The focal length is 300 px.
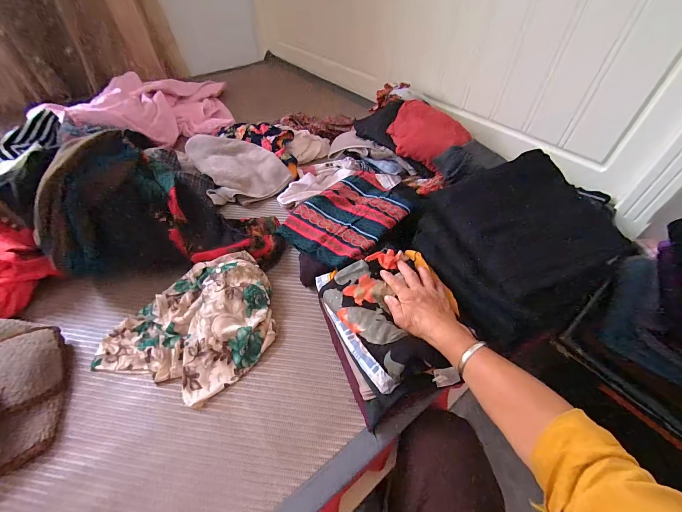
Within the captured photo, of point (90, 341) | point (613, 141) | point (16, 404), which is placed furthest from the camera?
point (613, 141)

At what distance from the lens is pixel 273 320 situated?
59.5 centimetres

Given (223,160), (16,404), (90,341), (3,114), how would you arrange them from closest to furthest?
(16,404)
(90,341)
(223,160)
(3,114)

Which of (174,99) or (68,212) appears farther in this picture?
(174,99)

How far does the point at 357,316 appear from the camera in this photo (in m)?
0.493

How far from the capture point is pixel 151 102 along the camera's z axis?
101.0cm

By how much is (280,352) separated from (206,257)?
26.1 cm

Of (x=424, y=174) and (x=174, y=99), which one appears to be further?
(x=174, y=99)

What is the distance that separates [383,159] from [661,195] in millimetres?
661

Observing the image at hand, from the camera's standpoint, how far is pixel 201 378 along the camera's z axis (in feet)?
1.707

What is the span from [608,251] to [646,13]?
0.464 m

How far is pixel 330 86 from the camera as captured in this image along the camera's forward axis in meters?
1.495

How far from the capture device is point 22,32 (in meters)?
1.082

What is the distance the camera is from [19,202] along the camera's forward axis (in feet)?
1.910

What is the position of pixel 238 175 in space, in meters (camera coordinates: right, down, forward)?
(-0.289, -0.226, 0.859)

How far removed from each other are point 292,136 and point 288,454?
0.873m

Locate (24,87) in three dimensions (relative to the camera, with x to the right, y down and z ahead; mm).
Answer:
(-1225, -653, 1181)

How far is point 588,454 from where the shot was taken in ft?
0.936

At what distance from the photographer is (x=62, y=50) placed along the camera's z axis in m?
1.179

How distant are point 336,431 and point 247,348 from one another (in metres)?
0.209

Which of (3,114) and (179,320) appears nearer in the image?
(179,320)

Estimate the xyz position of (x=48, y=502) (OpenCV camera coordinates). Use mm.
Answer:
(-393, 331, 410)

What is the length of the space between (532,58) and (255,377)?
99.4cm
